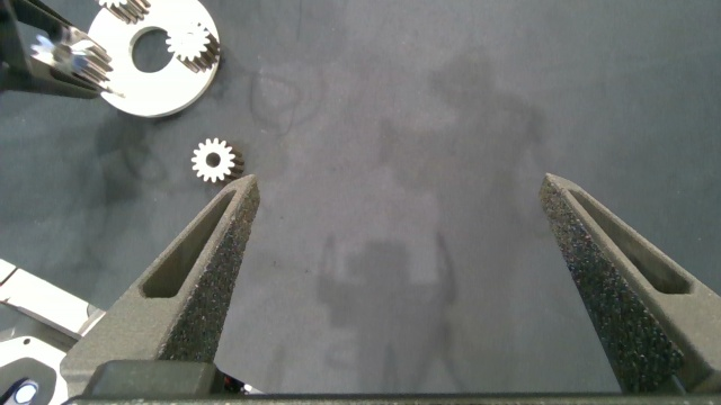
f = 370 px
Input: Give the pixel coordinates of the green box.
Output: I can't spot any green box.
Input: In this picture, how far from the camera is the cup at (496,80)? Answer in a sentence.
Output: I can't find the cup in this picture.
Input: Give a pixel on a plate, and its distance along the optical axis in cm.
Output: (169,91), 36.9 centimeters
